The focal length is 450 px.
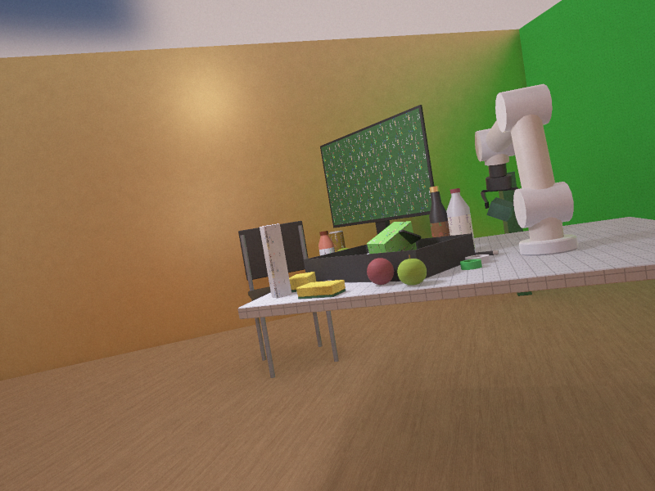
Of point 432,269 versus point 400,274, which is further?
point 432,269

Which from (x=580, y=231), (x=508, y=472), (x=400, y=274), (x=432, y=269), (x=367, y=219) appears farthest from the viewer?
(x=367, y=219)

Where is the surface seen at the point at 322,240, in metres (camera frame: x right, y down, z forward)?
(-0.018, -0.018, 1.507)

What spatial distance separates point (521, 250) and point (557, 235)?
95mm

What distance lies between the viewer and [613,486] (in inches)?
46.61

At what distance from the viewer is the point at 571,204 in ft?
3.73

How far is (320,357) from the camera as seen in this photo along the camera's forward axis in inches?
108.08

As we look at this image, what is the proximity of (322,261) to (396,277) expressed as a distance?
260mm

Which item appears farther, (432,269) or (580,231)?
(580,231)

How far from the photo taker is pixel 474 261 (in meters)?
1.11

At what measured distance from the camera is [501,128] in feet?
4.12

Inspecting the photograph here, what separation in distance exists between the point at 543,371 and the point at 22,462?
231.9 cm

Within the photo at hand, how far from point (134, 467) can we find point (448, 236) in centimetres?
147.3

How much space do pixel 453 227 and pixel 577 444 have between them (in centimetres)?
78.5

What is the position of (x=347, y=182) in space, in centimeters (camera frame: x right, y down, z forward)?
(8.2, -25.7, 183.2)

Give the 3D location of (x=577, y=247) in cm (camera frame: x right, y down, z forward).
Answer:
(64.7, 0.5, 115.4)

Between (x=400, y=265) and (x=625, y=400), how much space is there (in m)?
1.21

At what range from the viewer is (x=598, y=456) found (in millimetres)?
1323

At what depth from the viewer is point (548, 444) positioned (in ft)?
4.67

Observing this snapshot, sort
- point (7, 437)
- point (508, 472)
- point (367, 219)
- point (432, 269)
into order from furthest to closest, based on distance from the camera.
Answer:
point (7, 437) → point (367, 219) → point (508, 472) → point (432, 269)

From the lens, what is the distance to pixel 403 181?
1583 millimetres

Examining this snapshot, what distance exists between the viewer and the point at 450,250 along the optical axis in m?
1.19

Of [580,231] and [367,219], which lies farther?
[367,219]
